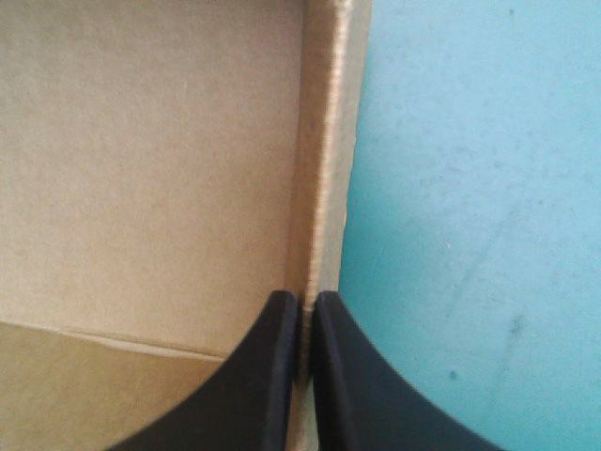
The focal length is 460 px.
> What's the as-the-crow-flies distance from the point at x=416, y=218 to the point at x=17, y=288 in centimeters? Leave out the unit.
20.5
> What's the as-the-crow-flies distance from the point at x=463, y=117 to the point at x=533, y=212 in centimeters? Leave out the unit.
5.4
> What's the as-the-crow-flies distance from the point at x=345, y=399 to the point at x=320, y=406 in centimeters? Leave out the unit.
3.1
> Range to the point at x=454, y=302 in centimeters? Leave out the unit.
22.2
> i need the depth for the point at x=17, y=288
Answer in centimeters. Leave out the unit.
24.1
